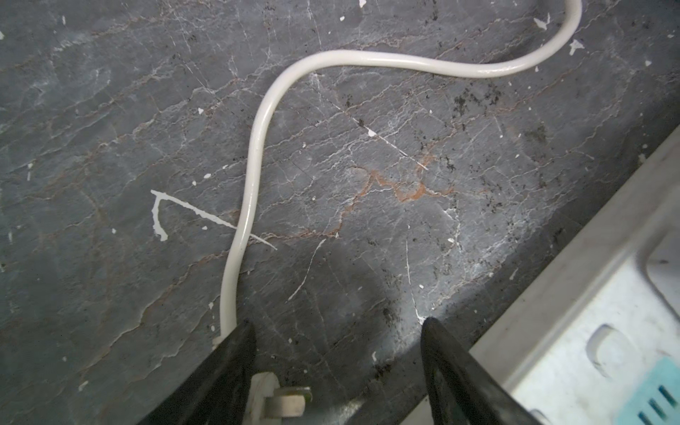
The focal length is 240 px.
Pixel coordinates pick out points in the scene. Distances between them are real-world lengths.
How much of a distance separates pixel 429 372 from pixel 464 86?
0.447 feet

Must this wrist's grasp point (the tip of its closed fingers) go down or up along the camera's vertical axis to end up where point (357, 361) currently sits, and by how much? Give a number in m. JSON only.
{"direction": "down", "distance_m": 0.021}

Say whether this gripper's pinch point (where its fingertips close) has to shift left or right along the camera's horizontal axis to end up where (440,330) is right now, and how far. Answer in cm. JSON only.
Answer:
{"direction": "right", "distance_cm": 3.6}

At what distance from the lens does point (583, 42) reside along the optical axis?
0.146 metres

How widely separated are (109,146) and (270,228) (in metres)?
0.094

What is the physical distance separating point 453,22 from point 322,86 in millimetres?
89

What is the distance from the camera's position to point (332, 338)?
0.376 ft

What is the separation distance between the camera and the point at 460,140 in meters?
0.133

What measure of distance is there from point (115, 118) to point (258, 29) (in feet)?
0.294

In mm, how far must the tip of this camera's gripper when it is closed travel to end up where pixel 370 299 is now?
29

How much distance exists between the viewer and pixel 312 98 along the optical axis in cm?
13.3

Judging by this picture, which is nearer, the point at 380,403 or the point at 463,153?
the point at 380,403

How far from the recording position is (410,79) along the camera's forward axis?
0.137m

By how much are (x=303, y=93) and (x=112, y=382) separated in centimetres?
15.8

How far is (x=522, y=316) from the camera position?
4.17 inches

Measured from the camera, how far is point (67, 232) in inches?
4.60

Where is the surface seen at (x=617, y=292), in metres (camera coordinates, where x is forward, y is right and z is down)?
(0.093, 0.108, 0.034)

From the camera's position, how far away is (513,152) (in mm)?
133

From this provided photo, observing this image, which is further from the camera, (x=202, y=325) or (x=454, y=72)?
(x=454, y=72)

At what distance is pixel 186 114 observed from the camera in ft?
0.421

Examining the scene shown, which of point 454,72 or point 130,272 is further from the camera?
point 454,72

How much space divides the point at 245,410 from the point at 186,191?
95 millimetres

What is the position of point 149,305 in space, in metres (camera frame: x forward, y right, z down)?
(0.113, -0.091, 0.047)

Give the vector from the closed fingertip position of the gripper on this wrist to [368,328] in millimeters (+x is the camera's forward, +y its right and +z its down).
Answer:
(22, 14, 7)

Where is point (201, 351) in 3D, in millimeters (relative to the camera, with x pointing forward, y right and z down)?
(111, -65, 66)
